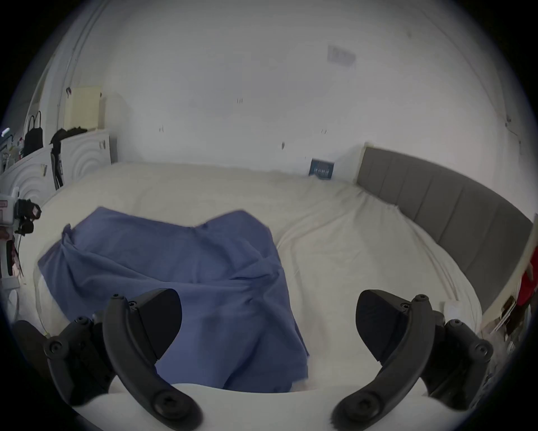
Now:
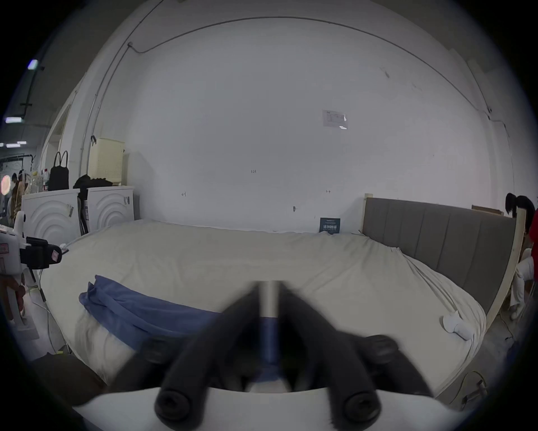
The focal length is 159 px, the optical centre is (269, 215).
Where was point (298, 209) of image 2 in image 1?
[287, 146]
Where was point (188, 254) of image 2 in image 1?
[151, 189]
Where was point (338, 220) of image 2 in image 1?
[331, 165]
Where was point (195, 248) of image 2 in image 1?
[161, 183]
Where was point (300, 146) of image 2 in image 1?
[297, 79]
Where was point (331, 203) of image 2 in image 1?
[326, 145]
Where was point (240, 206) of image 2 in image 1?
[222, 140]
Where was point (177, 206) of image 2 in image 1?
[155, 143]
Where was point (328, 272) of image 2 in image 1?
[314, 217]
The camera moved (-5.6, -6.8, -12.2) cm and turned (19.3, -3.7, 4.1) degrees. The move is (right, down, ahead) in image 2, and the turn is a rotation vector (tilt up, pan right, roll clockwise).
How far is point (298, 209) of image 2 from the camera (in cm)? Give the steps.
In image 1: (287, 146)
Lens distortion: small
With the camera's turn undone = (287, 146) rotated by (-19.3, 3.7, -4.1) degrees = (293, 202)
Shift in y = 202 - 209 = -7 px, too small to triangulate
Estimated depth: about 127.9 cm
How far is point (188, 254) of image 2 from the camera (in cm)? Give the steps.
In image 1: (151, 189)
Lens distortion: too large to triangulate
Estimated depth: about 65.4 cm
